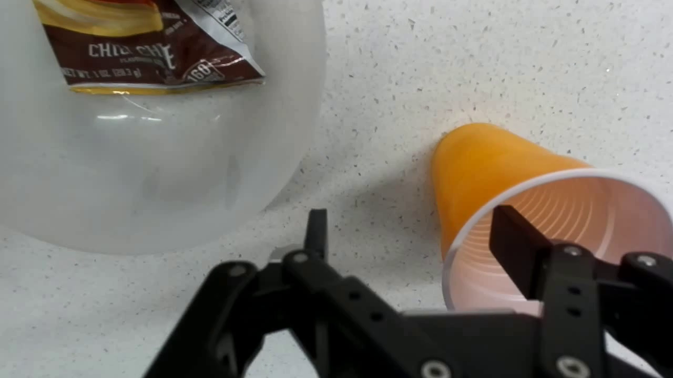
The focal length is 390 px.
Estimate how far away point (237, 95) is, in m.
0.238
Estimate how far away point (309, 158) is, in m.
0.264
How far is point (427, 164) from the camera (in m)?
0.263
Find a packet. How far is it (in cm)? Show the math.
Location: (136, 46)
Edge pixels: (52, 47), (247, 47)
Apparent size = 247 - 52 = 195 px
Real size ≈ 10.8 cm
Depth = focal length × real size / apparent size = 390 × 10.8 / 195 = 21.6 cm
